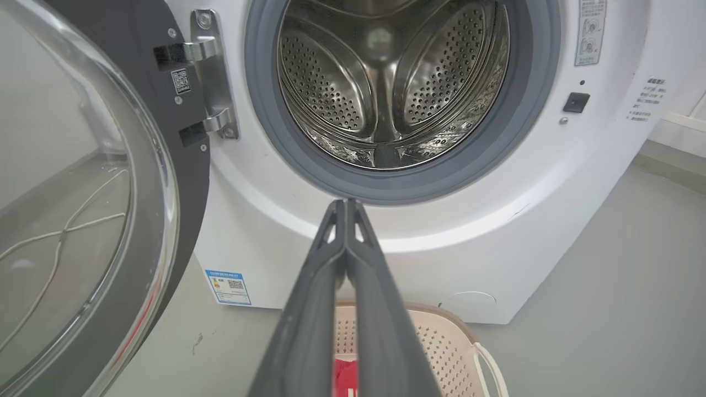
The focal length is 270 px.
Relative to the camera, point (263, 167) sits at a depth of 382 mm.
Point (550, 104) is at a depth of 311 mm.
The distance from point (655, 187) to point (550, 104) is 1244 mm.
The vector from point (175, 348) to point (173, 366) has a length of 35 mm.
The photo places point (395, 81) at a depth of 674 mm.
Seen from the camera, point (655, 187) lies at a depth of 1043 mm.
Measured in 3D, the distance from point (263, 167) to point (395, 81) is 442 mm.
